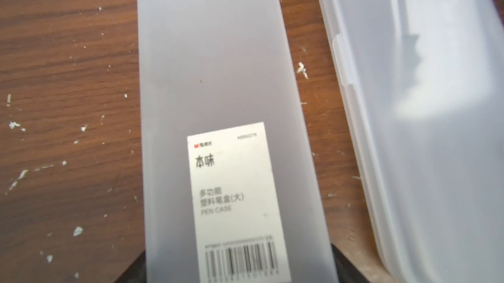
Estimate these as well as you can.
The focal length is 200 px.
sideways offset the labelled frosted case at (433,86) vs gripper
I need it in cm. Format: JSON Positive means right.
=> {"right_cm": 9.2}
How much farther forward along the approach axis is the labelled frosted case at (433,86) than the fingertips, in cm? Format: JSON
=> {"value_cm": 3.3}
